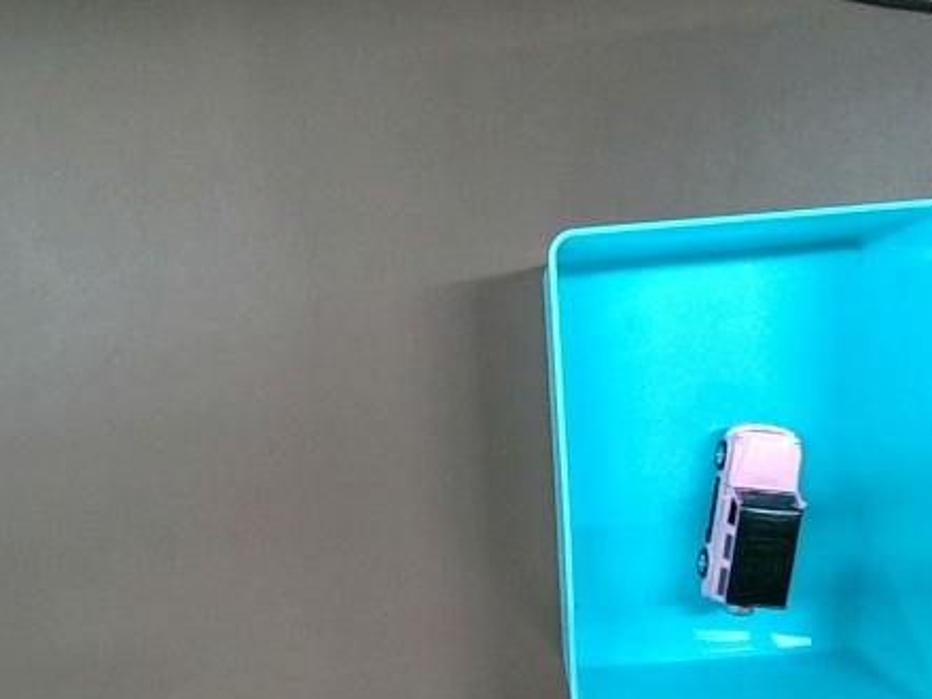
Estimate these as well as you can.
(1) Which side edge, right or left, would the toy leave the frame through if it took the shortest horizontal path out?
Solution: right
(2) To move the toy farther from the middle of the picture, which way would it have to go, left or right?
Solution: right
